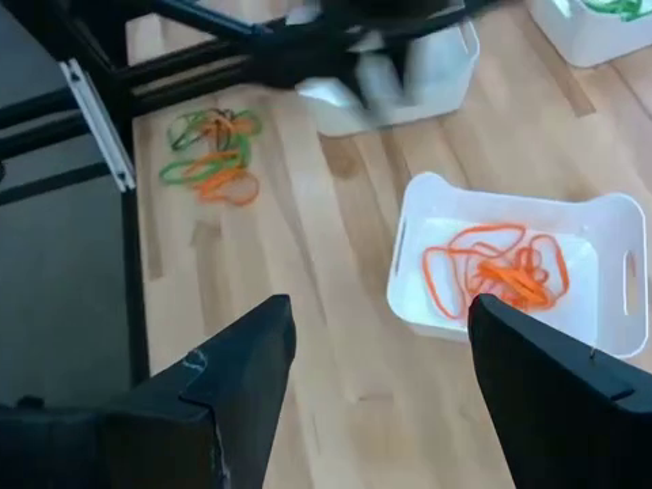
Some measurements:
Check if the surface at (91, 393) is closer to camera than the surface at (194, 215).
No

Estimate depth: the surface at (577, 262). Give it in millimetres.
414mm

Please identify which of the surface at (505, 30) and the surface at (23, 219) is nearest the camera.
The surface at (505, 30)

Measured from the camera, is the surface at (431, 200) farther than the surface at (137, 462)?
Yes

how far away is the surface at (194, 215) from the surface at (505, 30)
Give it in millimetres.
446mm

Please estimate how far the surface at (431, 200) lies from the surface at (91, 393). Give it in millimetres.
1262mm

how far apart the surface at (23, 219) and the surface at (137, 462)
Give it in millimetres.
1893mm

